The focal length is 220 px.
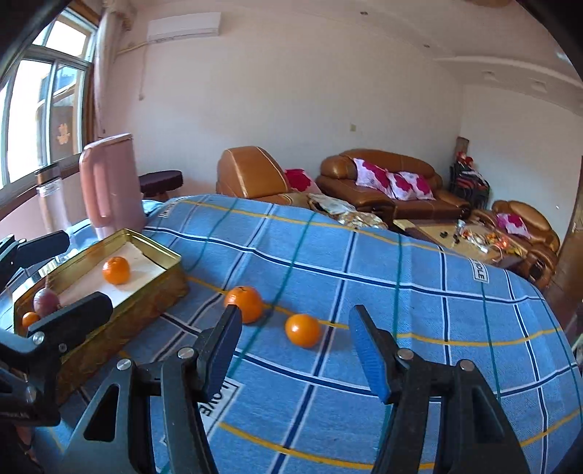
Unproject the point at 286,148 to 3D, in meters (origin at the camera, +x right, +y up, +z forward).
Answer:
(-0.089, 1.187, 2.400)

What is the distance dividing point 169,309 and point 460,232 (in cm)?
179.1

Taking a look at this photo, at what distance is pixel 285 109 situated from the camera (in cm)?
215.5

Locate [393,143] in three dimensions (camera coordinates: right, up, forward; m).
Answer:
(1.423, 1.542, 2.724)

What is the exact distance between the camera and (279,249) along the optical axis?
344 mm

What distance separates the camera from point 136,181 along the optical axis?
1.271 ft

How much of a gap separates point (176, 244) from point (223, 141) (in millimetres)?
2196

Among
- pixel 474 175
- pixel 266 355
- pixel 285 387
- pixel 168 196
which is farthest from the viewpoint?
pixel 474 175

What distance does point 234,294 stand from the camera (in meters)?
0.246

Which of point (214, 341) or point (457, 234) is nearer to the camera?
point (214, 341)

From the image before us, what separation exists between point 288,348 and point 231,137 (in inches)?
95.94

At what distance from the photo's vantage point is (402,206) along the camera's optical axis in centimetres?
208.6

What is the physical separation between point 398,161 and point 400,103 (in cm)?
95.4

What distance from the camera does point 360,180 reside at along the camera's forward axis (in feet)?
7.260

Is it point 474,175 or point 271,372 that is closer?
point 271,372

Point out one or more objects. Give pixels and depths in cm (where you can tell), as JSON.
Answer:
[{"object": "dark purple fruit", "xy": [46, 302]}, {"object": "small orange fruit", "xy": [29, 319]}, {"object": "tin", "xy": [146, 299], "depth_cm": 21.6}, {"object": "clear lidded container", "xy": [49, 197]}]

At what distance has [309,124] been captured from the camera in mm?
2325

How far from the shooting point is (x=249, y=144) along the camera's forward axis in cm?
225.1
